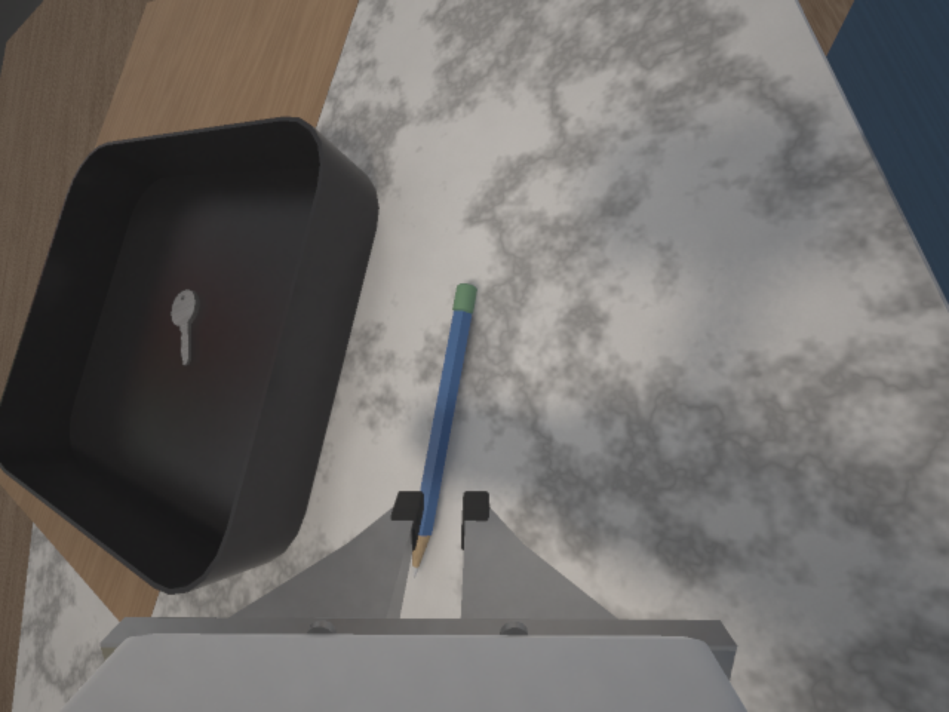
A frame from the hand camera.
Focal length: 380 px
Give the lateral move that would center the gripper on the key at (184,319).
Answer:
18.9 cm to the left
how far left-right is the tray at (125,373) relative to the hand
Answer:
25.1 cm to the left
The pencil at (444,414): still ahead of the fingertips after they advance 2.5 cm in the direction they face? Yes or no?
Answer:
yes
